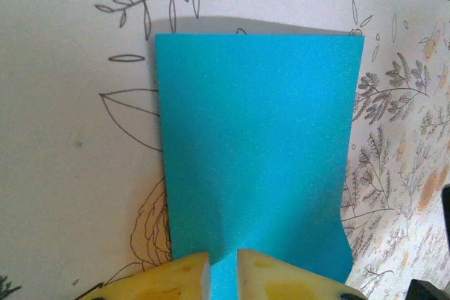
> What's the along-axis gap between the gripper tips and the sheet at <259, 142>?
Roughly 0.7 inches ahead of the tips.
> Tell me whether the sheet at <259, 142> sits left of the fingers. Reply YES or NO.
NO.
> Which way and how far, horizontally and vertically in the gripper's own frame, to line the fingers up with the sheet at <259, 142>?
It's 0.5 inches to the right and 1.4 inches up.
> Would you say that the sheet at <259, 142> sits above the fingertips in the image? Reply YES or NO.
YES.
